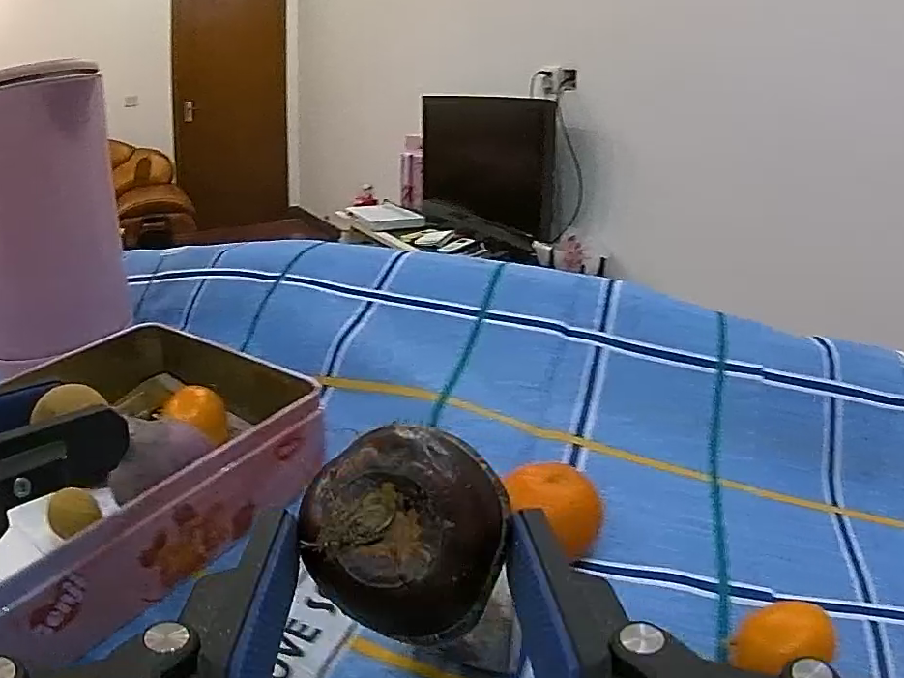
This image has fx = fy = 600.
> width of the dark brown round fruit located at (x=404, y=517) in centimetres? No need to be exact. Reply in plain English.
My estimate is 4 centimetres.
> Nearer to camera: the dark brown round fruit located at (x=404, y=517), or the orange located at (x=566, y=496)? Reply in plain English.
The closer one is the dark brown round fruit.
